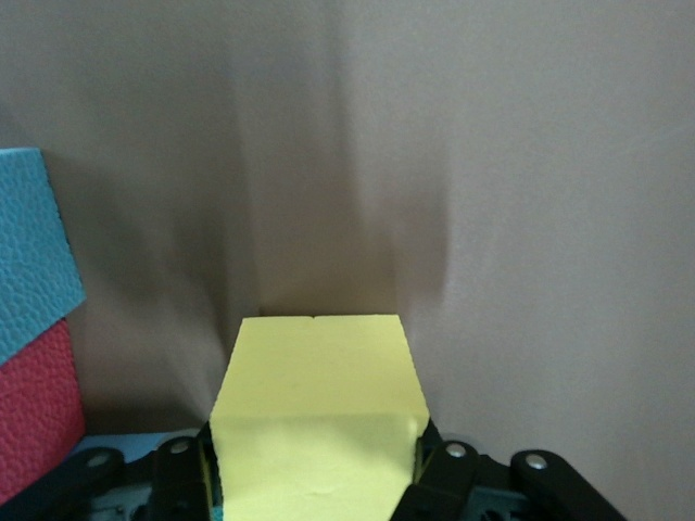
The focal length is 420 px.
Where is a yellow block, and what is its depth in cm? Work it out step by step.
Position in the image: (319, 417)
Edges: (211, 418), (428, 418)
Size in the image = 428 - 211 = 217 px
Physical size: about 5.8 cm
Distance = focal length * physical size / size in the image = 420 * 5.8 / 217 = 11.2 cm
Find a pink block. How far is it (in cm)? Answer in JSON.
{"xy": [41, 420], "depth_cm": 16.0}
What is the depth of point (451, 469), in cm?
10.5
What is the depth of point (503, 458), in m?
0.20
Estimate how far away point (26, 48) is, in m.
0.14
